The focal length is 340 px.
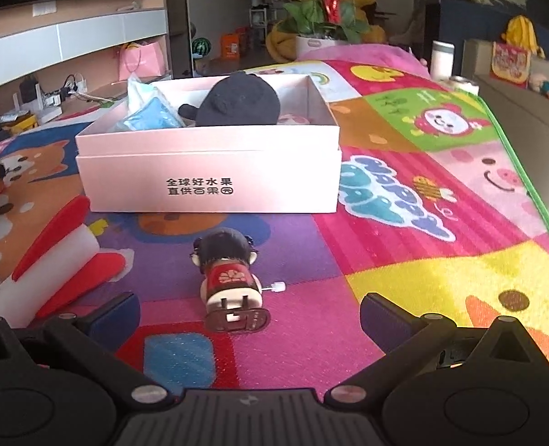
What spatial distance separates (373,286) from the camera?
7.48 inches

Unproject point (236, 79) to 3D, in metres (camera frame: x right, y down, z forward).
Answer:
(-0.033, -0.129, 0.285)

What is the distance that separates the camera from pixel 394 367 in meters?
0.07

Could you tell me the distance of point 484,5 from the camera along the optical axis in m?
1.55

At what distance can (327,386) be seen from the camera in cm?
13.8

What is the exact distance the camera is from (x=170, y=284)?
0.627 feet

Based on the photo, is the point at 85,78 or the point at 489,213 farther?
the point at 85,78

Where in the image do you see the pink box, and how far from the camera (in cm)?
(208, 177), 23.2 cm

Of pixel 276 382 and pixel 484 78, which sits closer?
pixel 276 382

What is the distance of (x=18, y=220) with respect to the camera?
0.24 meters

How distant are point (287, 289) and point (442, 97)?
49.9 cm

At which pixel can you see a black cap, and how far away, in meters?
(240, 102), 0.275 meters

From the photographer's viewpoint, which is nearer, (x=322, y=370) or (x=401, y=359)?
(x=401, y=359)

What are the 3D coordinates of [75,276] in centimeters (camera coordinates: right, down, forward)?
(-12.3, 3.4, 18.3)

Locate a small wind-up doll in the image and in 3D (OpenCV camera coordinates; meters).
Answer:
[233,272], at (-0.020, 0.024, 0.163)

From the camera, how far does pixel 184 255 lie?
0.21 m

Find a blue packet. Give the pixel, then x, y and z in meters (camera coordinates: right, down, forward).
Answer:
(149,120), at (-0.101, -0.084, 0.254)

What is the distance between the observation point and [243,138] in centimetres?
21.8

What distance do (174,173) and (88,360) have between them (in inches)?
7.18

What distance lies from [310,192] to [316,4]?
3.880 feet

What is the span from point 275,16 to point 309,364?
234.72 inches
